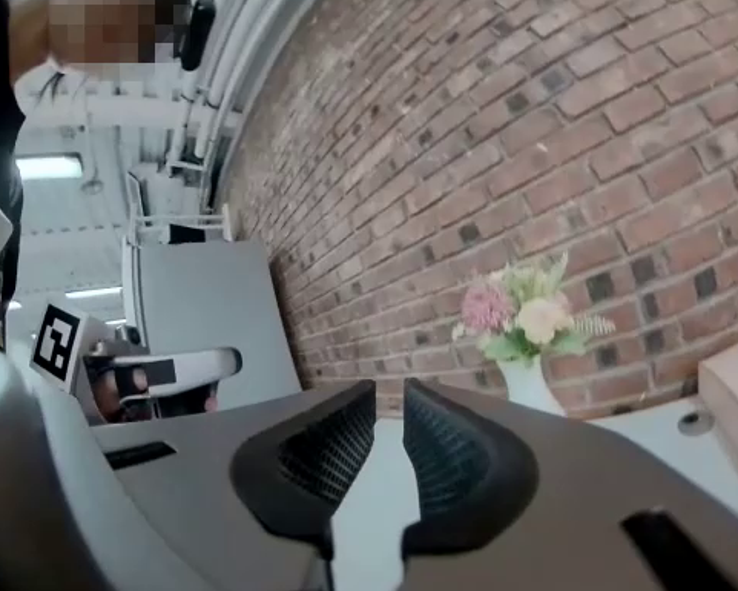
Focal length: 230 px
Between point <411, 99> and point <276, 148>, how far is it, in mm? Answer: Approximately 798 millimetres.
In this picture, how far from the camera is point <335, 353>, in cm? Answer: That's 84.9 centimetres.
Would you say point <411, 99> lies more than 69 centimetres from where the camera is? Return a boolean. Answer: false
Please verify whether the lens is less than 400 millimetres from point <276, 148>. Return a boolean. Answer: false
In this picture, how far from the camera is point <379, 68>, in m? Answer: I'd say 0.480 metres.
